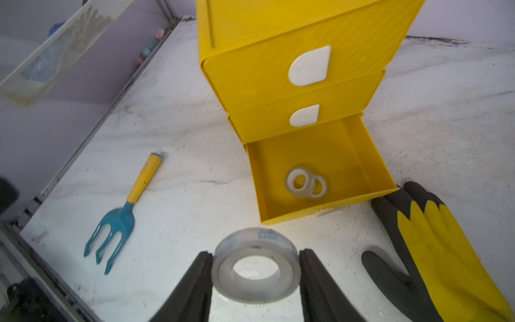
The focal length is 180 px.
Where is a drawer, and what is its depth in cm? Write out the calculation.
Location: (331, 103)
Opposite edges: (235, 130), (374, 90)
Size in pixels = √((374 − 235)² + (130 − 90)²) = 145 px
Actual size ≈ 18.5 cm
Distance = focal length × actual size ÷ size in pixels = 180 × 18.5 ÷ 145 = 23.0 cm
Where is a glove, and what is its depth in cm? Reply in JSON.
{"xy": [448, 291], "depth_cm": 20.5}
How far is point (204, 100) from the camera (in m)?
0.443
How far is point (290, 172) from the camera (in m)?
0.305
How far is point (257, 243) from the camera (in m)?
0.083
